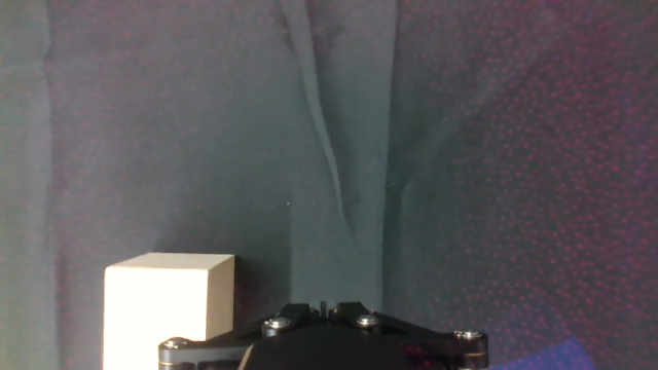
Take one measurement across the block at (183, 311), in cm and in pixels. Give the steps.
Real size ≈ 7.7 cm
Edge pixels: (104, 311), (232, 311)
Size in pixels = 232 - 104 = 128 px
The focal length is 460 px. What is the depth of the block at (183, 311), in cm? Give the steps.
Depth = focal length · real size / size in pixels = 460 · 7.7 / 128 = 27.7 cm
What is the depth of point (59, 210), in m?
0.32
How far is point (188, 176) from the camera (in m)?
0.32
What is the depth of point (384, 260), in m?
0.31
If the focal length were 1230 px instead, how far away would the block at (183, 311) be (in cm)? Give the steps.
Depth = focal length · real size / size in pixels = 1230 · 7.7 / 128 = 74.0 cm
